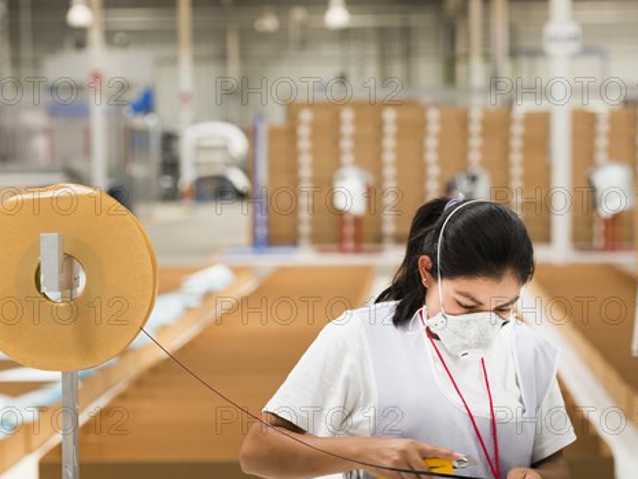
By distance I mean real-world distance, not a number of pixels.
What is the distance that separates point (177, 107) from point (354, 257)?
1397cm

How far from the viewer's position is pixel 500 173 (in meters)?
12.1

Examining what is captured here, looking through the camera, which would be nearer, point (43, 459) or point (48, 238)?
point (48, 238)

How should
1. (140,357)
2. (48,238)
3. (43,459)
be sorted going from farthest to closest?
1. (140,357)
2. (43,459)
3. (48,238)

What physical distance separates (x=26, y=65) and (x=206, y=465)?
2212 centimetres

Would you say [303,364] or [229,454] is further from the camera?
[229,454]

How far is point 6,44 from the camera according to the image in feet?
71.4

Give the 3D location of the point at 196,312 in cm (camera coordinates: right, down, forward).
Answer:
(-66, 39, 558)

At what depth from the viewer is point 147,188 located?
57.8ft

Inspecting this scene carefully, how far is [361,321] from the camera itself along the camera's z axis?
5.72ft

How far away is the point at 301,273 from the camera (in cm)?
720

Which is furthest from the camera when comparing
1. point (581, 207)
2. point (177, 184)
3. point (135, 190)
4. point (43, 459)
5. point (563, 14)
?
point (177, 184)

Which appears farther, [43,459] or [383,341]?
[43,459]

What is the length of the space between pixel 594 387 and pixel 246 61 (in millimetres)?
19886

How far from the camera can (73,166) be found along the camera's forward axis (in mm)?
14105

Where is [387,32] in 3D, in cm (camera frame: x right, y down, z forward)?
(150, -454, 2265)

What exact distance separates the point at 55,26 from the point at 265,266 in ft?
53.2

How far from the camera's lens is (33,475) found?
3091 mm

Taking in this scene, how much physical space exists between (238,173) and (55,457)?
7.57 m

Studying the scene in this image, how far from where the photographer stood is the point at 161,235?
12.7 metres

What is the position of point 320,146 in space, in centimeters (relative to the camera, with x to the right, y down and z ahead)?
(2, -108, 1200)

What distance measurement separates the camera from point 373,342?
5.67 feet

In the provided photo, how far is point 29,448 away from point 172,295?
8.85ft
